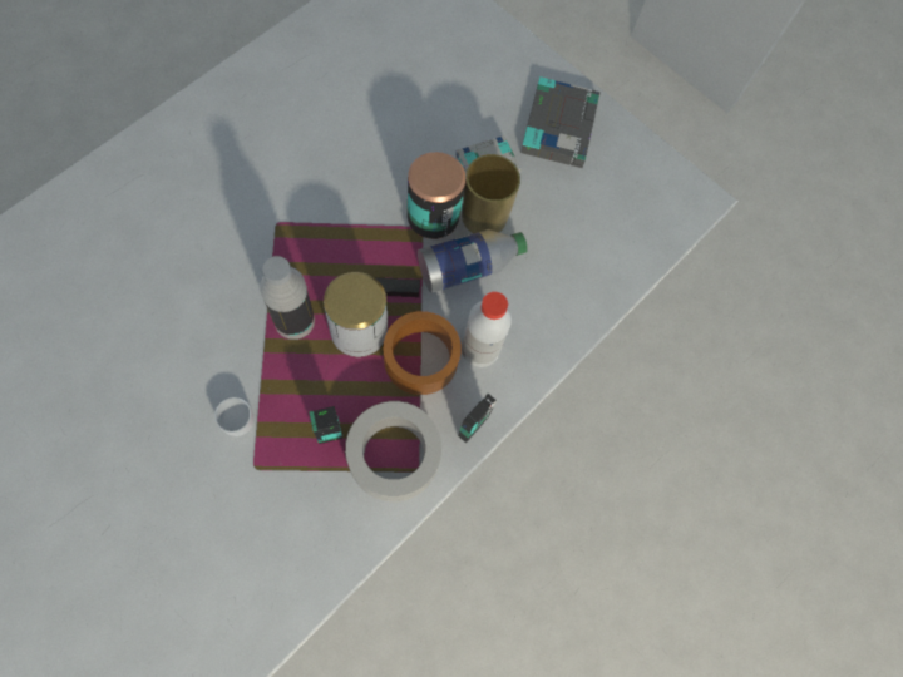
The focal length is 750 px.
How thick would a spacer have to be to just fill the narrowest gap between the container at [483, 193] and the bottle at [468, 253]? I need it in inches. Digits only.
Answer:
0.3
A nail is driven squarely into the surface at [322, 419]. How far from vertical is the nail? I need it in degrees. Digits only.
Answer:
0
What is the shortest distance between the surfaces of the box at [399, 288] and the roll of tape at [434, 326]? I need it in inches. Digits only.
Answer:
1.5
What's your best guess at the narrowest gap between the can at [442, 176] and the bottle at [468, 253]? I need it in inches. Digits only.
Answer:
0.9
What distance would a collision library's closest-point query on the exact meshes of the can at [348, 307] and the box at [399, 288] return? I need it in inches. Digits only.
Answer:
0.6
